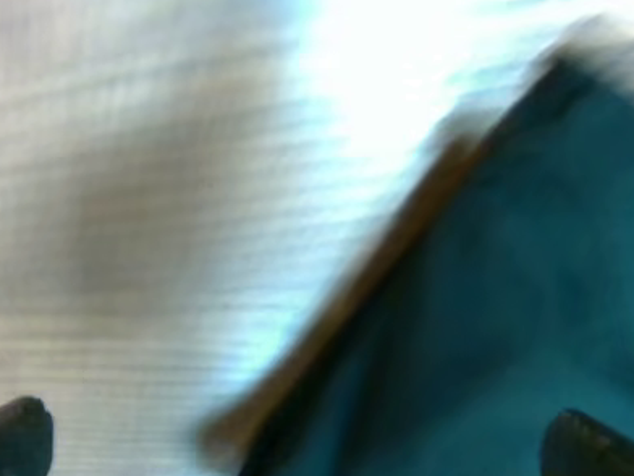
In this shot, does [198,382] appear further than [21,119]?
Yes

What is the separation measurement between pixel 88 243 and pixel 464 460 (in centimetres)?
16.0

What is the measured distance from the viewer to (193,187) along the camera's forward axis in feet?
0.55

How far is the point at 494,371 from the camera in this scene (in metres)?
0.19

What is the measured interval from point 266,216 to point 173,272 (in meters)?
0.04

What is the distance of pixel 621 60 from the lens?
166 mm

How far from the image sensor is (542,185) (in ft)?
0.58

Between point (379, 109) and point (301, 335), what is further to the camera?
point (301, 335)

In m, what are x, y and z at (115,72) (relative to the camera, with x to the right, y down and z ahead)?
(-0.061, -0.050, 0.157)

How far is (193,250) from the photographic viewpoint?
17.5cm

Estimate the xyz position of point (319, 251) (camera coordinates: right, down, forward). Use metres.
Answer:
(0.001, 0.005, 0.178)

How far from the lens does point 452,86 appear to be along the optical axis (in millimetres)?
165

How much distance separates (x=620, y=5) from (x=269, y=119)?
0.11 m

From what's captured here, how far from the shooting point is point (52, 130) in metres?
0.16

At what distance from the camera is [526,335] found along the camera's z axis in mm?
191

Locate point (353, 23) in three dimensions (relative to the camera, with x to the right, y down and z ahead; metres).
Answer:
(0.011, -0.064, 0.157)

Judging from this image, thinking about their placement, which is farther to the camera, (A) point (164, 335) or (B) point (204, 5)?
(A) point (164, 335)

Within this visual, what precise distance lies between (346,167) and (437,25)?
50 mm

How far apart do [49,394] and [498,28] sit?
196mm

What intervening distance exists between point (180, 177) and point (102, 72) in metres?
0.04

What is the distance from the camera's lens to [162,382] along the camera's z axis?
0.19 meters
